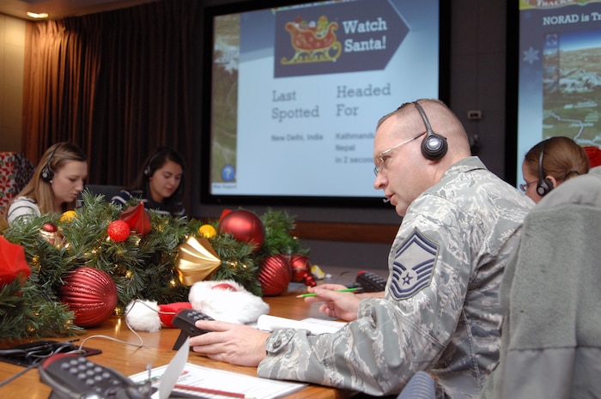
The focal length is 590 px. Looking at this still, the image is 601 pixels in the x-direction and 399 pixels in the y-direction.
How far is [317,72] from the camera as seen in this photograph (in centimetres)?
448

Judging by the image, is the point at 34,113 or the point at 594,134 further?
the point at 34,113

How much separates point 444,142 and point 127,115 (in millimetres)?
4493

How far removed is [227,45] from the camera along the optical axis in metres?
4.85

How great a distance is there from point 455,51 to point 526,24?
0.48m

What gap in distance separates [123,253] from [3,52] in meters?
5.23

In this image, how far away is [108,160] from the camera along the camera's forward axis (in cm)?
538

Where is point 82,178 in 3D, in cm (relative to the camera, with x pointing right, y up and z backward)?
(-117, 11, -315)

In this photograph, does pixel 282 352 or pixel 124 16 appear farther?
pixel 124 16

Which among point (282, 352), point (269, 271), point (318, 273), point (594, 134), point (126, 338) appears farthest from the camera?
point (594, 134)

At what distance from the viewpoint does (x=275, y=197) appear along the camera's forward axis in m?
4.66

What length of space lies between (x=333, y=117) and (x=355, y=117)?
0.19 m

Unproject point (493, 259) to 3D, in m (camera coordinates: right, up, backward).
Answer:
(0.36, -0.11, -1.09)

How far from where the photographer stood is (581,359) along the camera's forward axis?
0.50 metres

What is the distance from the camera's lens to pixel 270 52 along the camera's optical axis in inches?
184

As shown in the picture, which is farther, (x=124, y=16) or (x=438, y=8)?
(x=124, y=16)

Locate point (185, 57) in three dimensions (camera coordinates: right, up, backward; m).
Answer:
(-0.98, 1.20, -4.96)

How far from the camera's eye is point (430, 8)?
4074 millimetres

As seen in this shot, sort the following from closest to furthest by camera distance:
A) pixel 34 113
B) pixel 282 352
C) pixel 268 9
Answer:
1. pixel 282 352
2. pixel 268 9
3. pixel 34 113

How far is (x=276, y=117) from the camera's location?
467cm

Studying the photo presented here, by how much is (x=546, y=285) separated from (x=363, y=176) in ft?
12.5

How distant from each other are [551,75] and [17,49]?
5050 millimetres

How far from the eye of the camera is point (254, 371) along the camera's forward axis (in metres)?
1.12
